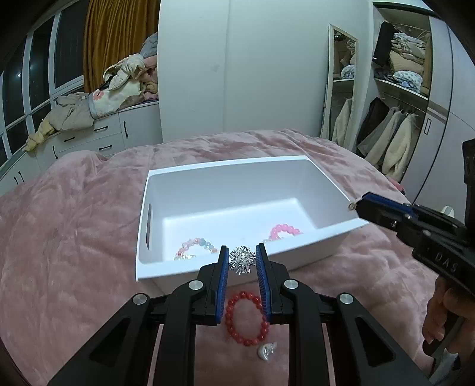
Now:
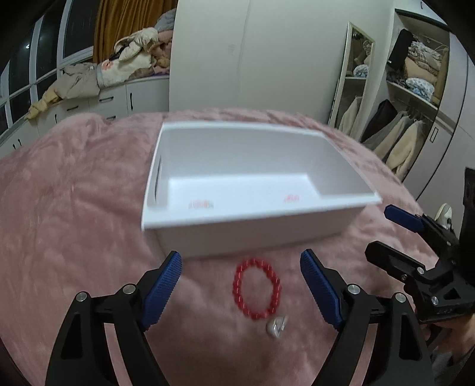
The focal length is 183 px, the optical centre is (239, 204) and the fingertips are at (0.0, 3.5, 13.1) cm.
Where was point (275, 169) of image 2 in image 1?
[263, 199]
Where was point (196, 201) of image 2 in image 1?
[188, 240]
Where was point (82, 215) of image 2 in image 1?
[87, 258]
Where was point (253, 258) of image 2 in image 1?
[242, 292]
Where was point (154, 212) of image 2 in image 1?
[146, 263]
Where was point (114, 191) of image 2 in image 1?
[113, 234]
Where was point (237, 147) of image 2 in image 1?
[222, 185]
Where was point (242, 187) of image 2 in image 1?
[231, 221]
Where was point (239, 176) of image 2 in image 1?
[228, 210]
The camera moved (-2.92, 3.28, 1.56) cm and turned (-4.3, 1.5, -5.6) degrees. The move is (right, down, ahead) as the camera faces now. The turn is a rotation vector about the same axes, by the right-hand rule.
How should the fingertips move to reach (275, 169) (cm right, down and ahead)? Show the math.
Match in image 1: (263, 199)
Lens distortion: small
Without the rotation = (263, 199) rotated by (4.3, -1.5, 5.6) degrees = (259, 187)
Shift in y = 187 - 169 = 18 px
Pixels from centre = 187 - 204 = -17 px
Depth = (focal length × move down - pixels from centre × move ahead) / shift = (183 × 3.28 - (-17) × 1.56) / 18 = (600.24 - (-26.52)) / 18 = 626.76 / 18 = 34.8 cm
Right of the camera ≈ 6.9 cm
Down from the camera ≈ -6.9 cm
From the fingertips = (right, down, depth) - fingertips = (6.9, -6.9, 34.8) - (0.0, 3.5, 13.1) = (6.9, -10.4, 21.7) cm
Is that point where the fingertips would close? no
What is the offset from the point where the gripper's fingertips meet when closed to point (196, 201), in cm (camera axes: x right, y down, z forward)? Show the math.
Match in image 1: (188, 240)
Lens distortion: too large to triangulate
Depth ≈ 27.9 cm
Right of the camera = (x - centre x) × depth / focal length = (196 - 239) × 27.9 / 183 = -6.6 cm
Down from the camera = (y - centre y) × depth / focal length = (201 - 204) × 27.9 / 183 = -0.5 cm
From the fingertips = (right, down, depth) - fingertips = (-6.6, -0.5, 27.9) - (0.0, 3.5, 13.1) = (-6.6, -4.0, 14.8) cm
Is that point where the fingertips would close? no
